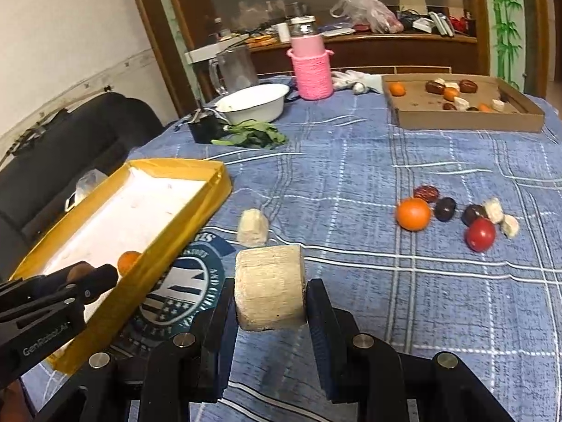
The camera is separated from the blue checked tablecloth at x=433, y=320 by 17.8cm.
The width of the pale cylindrical chunk is 2.7cm.
Looking through the camera, the cardboard box is about 34.7cm away.
From the lens, the pale cylindrical chunk is about 10.4cm away.
The real-world distance between the blue checked tablecloth and the pale cylindrical chunk at x=270, y=287 is approximately 15.4cm.
